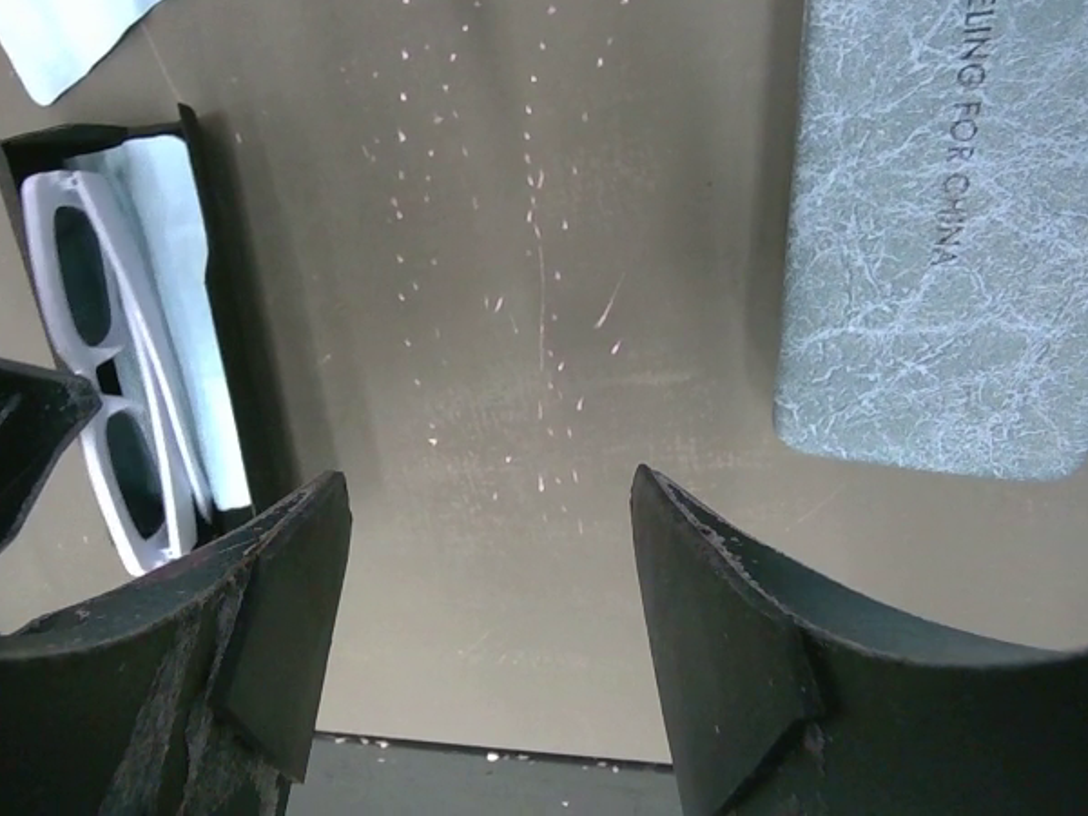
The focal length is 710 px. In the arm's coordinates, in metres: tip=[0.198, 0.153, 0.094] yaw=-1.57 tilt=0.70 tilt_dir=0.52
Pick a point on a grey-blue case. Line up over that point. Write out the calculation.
Grey-blue case: at (934, 354)
Going straight down, the gripper lands at: (598, 383)
Error right in the image ≈ 0.085 m
Error up in the image ≈ 0.025 m
Image right, in the arm's axes = (cos(yaw), sin(yaw)) = (cos(-1.57), sin(-1.57)) = (0.001, -1.000)
Image up, in the arm's axes = (-sin(yaw), cos(yaw)) = (1.000, 0.001)
Move = error right * image right + error up * image up = 0.085 * (0.001, -1.000) + 0.025 * (1.000, 0.001) = (0.025, -0.085) m
New position = tip + move = (0.198, 0.153) + (0.025, -0.085) = (0.223, 0.068) m
Length of the move = sqrt(0.025^2 + (-0.085)^2) = 0.089 m
Lined up before the move (within 0.02 m)? 0.089 >= 0.02, so no
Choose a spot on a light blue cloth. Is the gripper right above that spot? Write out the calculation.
Light blue cloth: at (60, 4)
Going straight down, the gripper lands at: (598, 383)
Error right in the image ≈ -0.203 m
Error up in the image ≈ 0.122 m
Image right, in the arm's axes = (cos(yaw), sin(yaw)) = (cos(-1.57), sin(-1.57)) = (0.001, -1.000)
Image up, in the arm's axes = (-sin(yaw), cos(yaw)) = (1.000, 0.001)
Move = error right * image right + error up * image up = -0.203 * (0.001, -1.000) + 0.122 * (1.000, 0.001) = (0.122, 0.203) m
New position = tip + move = (0.198, 0.153) + (0.122, 0.203) = (0.320, 0.356) m
Length of the move = sqrt(0.122^2 + 0.203^2) = 0.237 m
Lined up (within 0.02 m)? 0.237 >= 0.02, so no
